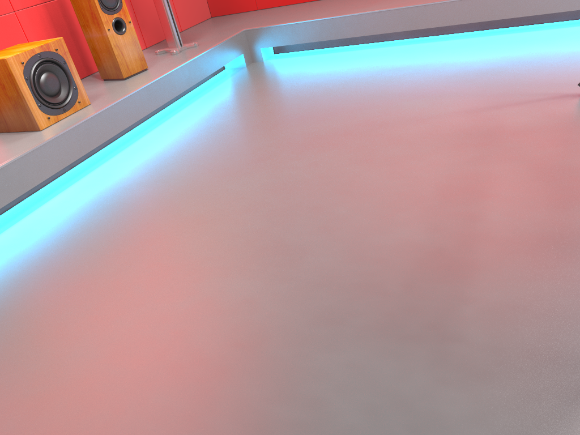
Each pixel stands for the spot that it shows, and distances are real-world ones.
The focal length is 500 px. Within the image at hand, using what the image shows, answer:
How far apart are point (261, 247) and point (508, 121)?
3.84ft

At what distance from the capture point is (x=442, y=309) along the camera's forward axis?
4.01 feet

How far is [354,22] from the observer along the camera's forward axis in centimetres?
341

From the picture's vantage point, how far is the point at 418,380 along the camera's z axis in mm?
1060

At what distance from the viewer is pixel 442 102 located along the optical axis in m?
2.36

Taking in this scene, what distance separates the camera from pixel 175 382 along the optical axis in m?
1.20

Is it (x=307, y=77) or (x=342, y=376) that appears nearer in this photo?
(x=342, y=376)

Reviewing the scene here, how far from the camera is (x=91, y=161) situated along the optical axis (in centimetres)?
270

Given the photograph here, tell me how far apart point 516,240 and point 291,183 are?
34.4 inches

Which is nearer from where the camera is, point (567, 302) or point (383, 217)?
point (567, 302)

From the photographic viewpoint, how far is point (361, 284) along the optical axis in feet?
4.48

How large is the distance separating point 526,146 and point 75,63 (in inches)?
113

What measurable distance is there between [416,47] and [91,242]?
7.90 ft

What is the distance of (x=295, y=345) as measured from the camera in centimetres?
122

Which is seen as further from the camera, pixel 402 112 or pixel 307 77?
pixel 307 77

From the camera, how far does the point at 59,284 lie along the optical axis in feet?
5.56

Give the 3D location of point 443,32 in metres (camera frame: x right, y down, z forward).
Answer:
(1.04, -1.25, 3.40)

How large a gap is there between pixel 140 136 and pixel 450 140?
1744 millimetres

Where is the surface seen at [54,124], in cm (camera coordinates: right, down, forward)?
(-119, -47, 254)

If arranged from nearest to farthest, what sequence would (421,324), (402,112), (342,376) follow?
(342,376)
(421,324)
(402,112)

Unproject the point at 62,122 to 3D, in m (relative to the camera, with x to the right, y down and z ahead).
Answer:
(-1.15, -0.48, 2.54)

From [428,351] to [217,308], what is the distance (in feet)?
1.93

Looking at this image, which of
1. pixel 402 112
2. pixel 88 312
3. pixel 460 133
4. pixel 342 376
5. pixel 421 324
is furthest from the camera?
pixel 402 112
